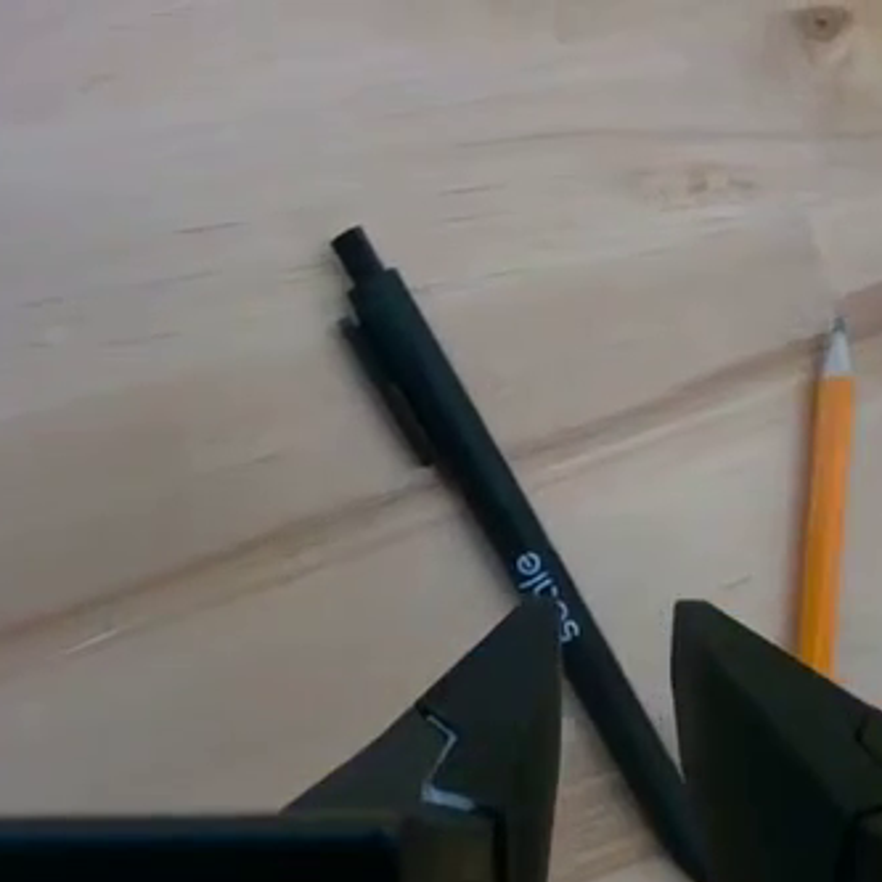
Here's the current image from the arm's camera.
To crop the orange pencil at (825, 504) out of this picture while leaving the black pen at (480, 478) in, which edge, left or right, should the crop come from?
A. left
B. right
-> B.
Suppose the orange pencil at (825, 504) gets flicked horizontally so it leaves the picture as soon as possible. Does it go right or left?
A. left
B. right
-> B.
